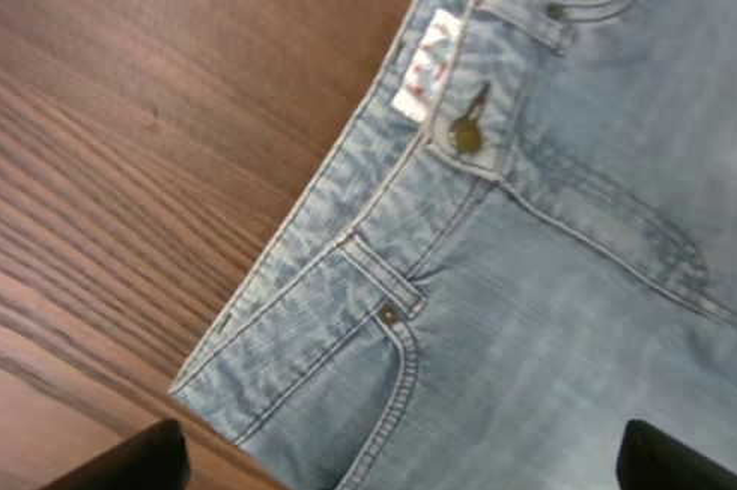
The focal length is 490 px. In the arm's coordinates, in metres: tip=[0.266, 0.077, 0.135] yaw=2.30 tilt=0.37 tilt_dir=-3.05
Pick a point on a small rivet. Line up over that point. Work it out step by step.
Small rivet: pixel (387, 313)
Spot straight below the gripper: (336, 291)
Offset right in the image ≈ 0.025 m
Offset up in the image ≈ -0.012 m
Image right, in the arm's axes = (cos(yaw), sin(yaw)) = (cos(2.30), sin(2.30)) = (-0.666, 0.746)
Image up, in the arm's axes = (-sin(yaw), cos(yaw)) = (-0.746, -0.666)
Move = offset right × image right + offset up × image up = 0.025 × (-0.666, 0.746) + (-0.012) × (-0.746, -0.666) = (-0.008, 0.027) m
Goal = tip + move = (0.266, 0.077) + (-0.008, 0.027) = (0.258, 0.104) m
Distance to move = √((-0.008)² + 0.027²) = 0.028 m
Lined up before moving (within 0.02 m)? 0.028 ≥ 0.02, so no
